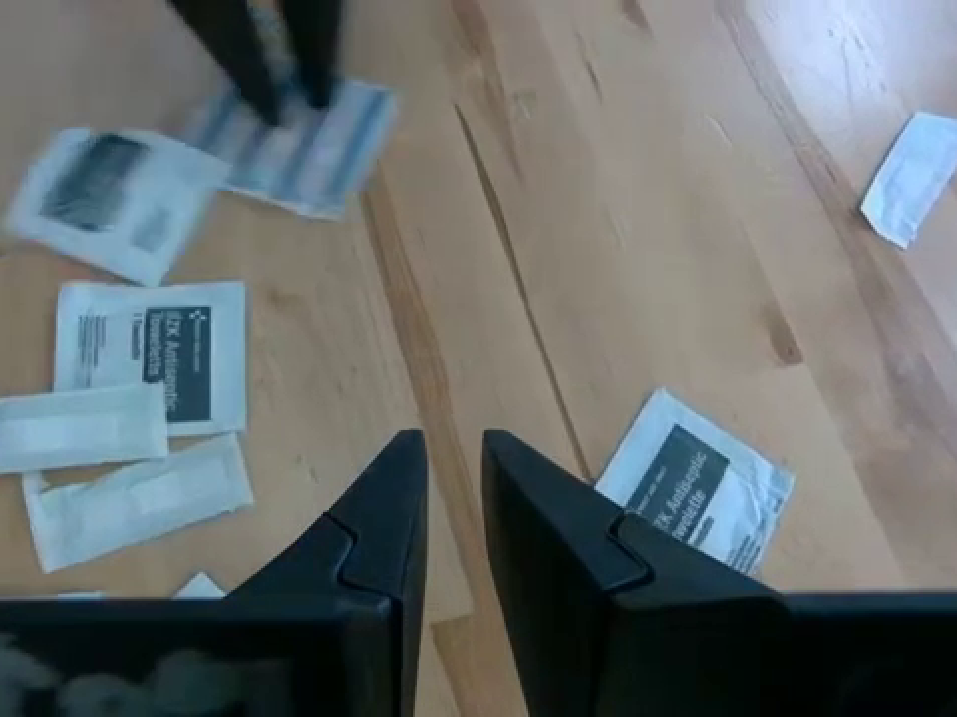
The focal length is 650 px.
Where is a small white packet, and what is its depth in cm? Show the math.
Position in the image: (118, 190)
Edge pixels: (36, 163), (193, 226)
Apparent span = √((193 - 36)² + (226 - 163)²) = 169 px
Real span ≈ 5.8 cm
Depth = focal length · real span / apparent span = 650 · 5.8 / 169 = 22.3 cm
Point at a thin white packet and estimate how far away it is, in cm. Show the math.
Position in the image: (158, 337)
Edge pixels: (56, 358), (244, 358)
Apparent span = 244 - 56 = 188 px
Real span ≈ 5.6 cm
Depth = focal length · real span / apparent span = 650 · 5.6 / 188 = 19.4 cm
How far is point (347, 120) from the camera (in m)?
0.230
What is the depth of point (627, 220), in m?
0.226
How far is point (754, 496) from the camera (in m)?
0.198
